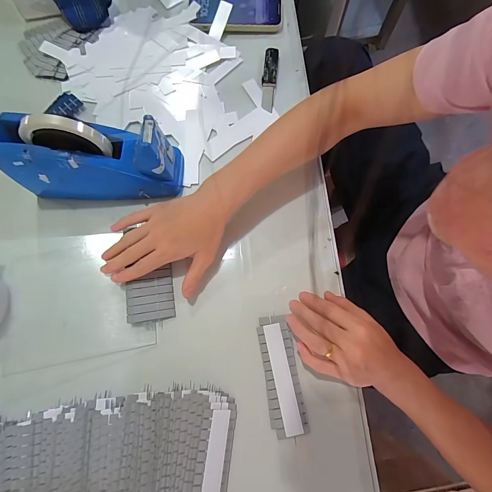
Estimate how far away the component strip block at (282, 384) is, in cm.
35.1
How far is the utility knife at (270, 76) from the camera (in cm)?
46.5
